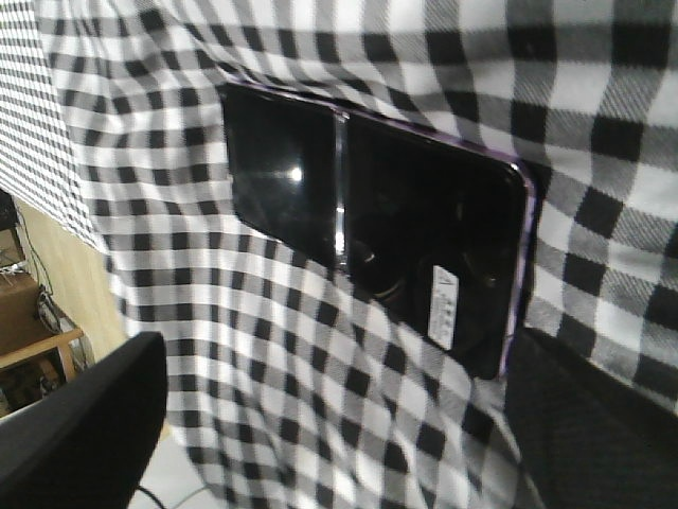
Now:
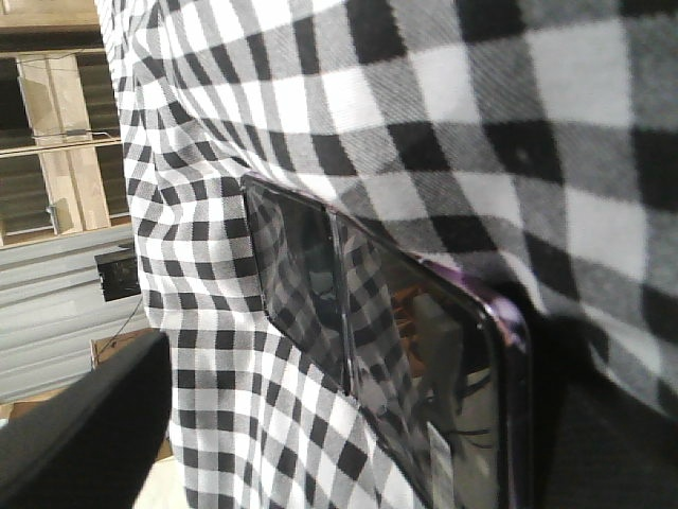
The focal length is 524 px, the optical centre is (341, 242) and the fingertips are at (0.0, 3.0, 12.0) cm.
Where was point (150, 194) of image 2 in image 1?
[91, 105]
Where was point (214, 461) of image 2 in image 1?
[174, 348]
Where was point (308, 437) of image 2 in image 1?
[284, 305]
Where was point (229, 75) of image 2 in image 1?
out of view
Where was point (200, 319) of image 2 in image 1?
[153, 224]
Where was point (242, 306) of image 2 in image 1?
[194, 211]
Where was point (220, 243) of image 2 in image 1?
[178, 150]
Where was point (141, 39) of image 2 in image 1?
out of view
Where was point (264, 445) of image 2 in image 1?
[236, 321]
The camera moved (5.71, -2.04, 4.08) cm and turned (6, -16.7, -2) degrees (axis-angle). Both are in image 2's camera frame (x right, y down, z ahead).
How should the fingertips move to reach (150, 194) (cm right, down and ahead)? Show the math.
In image 1: (91, 105)
Lens distortion: small
With the camera's turn undone = (91, 105) rotated by (-6, 16.7, 2) degrees = (266, 166)
Disparity in x = 266 - 150 = 116 px
Pixels from centre = 266 - 341 = -75 px
Depth = (focal length · move right - pixels from centre · move ahead) / disparity = (524 · 5.71 - (-75) · 4.08) / 116 = (2992.04 - (-306)) / 116 = 3298.04 / 116 = 28.4 cm
Right of the camera = (x - centre x) · depth / focal length = (150 - 341) · 28.4 / 524 = -10.4 cm
Down from the camera = (y - centre y) · depth / focal length = (194 - 242) · 28.4 / 524 = -2.6 cm
Offset = (right, down, depth) - fingertips = (-10.4, -2.6, 28.4) - (0.0, 3.0, 12.0) = (-10.4, -5.6, 16.4) cm
Is that point where the fingertips would close? no
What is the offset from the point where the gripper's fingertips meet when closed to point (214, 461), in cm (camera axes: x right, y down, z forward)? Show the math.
In image 1: (174, 348)
Lens distortion: small
With the camera's turn undone = (174, 348) rotated by (-6, 16.7, 2) degrees = (326, 397)
Disparity in x = 326 - 214 = 112 px
Pixels from centre = 326 - 341 = -15 px
Depth = (focal length · move right - pixels from centre · move ahead) / disparity = (524 · 5.71 - (-15) · 4.08) / 112 = (2992.04 - (-61.2)) / 112 = 3053.24 / 112 = 27.3 cm
Right of the camera ≈ -6.5 cm
Down from the camera ≈ 11.2 cm
Offset = (right, down, depth) - fingertips = (-6.5, 11.2, 27.3) - (0.0, 3.0, 12.0) = (-6.5, 8.2, 15.3) cm
Is that point where the fingertips would close? no
